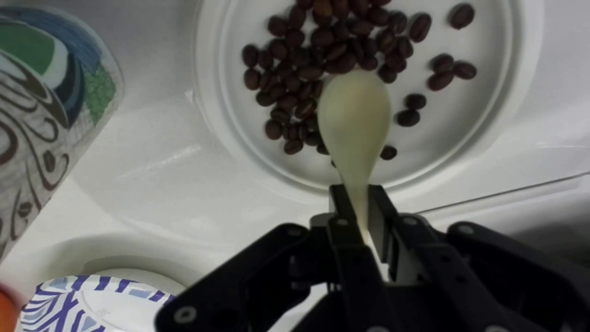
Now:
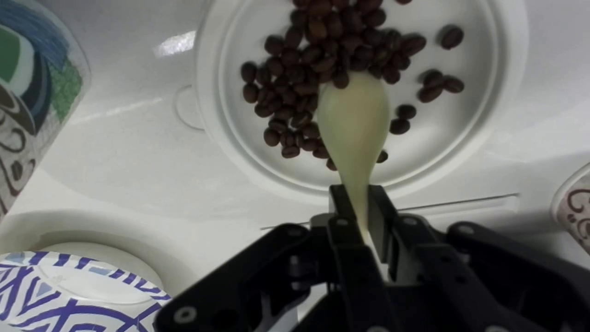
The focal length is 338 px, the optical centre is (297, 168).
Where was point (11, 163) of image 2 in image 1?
[43, 152]
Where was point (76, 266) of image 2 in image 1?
[117, 289]
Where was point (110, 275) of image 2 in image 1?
[150, 297]
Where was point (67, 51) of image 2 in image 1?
[100, 57]
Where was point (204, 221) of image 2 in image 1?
[243, 234]
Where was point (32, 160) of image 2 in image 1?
[65, 155]
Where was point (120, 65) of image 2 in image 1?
[151, 68]
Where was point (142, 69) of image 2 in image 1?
[172, 70]
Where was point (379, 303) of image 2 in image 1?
on the gripper
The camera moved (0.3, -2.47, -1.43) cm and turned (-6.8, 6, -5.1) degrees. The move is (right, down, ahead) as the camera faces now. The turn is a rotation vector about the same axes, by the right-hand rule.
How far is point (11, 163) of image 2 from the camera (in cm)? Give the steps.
Match in image 1: (43, 152)
Lens distortion: small
With the camera's turn undone = (43, 152) rotated by (6.8, -6, 5.1) degrees = (-18, 81)
Shift in y = 81 - 163 = -82 px
Pixels from centre = 81 - 168 = -87 px
Depth = (focal length * move down - pixels from centre * move ahead) / shift = (338 * (-2.47) - (-87) * (-1.43)) / (-82) = (-834.86 - 124.41) / (-82) = -959.27 / (-82) = 11.7 cm
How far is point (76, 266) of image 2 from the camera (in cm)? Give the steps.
Match in image 1: (117, 289)
Lens distortion: small
With the camera's turn undone = (117, 289) rotated by (6.8, -6, 5.1) degrees = (67, 233)
Shift in y = 233 - 266 = -33 px
Pixels from centre = 233 - 168 = 65 px
Depth = (focal length * move down - pixels from centre * move ahead) / shift = (338 * (-2.47) - 65 * (-1.43)) / (-33) = (-834.86 - (-92.95)) / (-33) = -741.91 / (-33) = 22.5 cm
